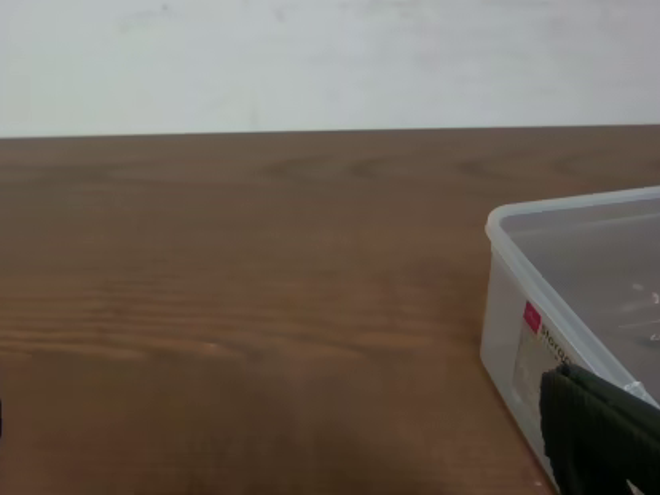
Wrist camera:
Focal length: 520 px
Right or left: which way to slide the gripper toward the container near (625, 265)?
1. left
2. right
2
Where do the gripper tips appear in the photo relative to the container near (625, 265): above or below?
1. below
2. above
1
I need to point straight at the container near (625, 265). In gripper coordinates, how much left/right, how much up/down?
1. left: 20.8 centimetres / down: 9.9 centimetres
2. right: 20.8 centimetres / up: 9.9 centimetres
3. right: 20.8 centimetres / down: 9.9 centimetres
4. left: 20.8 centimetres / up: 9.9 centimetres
3
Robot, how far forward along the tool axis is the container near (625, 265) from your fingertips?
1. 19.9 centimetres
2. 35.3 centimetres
1
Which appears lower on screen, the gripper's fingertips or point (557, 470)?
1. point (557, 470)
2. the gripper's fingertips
1
